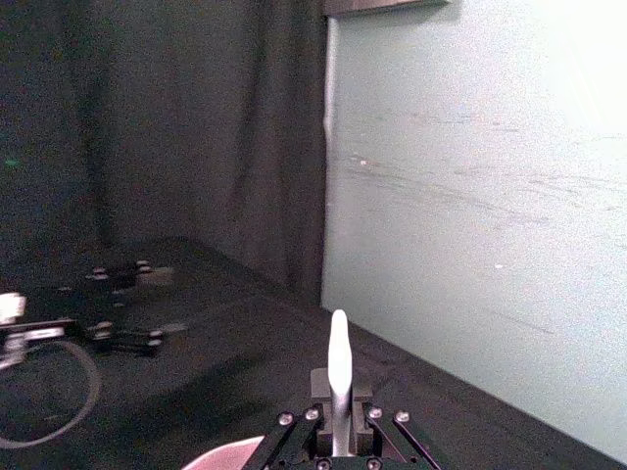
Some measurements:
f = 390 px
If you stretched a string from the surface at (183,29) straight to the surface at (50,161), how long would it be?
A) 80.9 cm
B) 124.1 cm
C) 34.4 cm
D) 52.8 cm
C
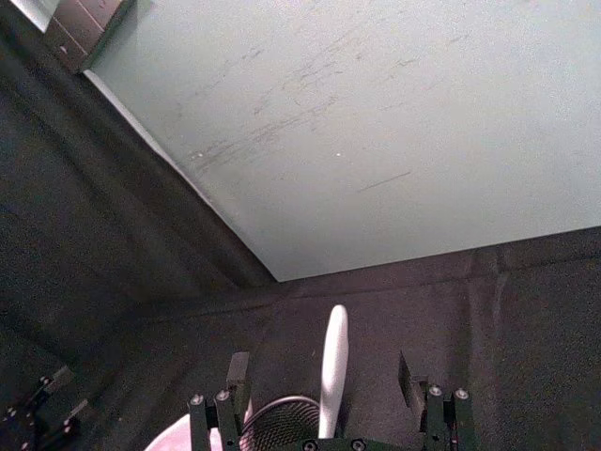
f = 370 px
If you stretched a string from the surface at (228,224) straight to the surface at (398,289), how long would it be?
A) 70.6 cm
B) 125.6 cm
A
